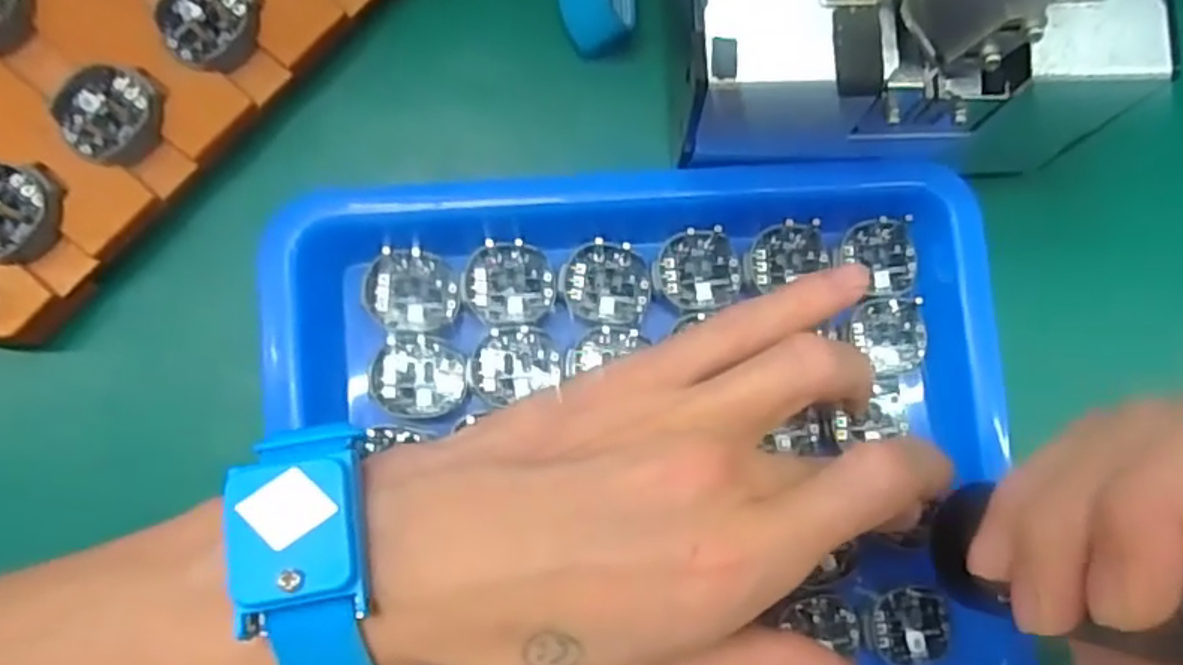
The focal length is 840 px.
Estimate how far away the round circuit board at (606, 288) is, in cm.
26.2
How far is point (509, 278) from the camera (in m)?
0.257
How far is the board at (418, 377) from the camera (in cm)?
25.3
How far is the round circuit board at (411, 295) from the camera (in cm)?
25.7
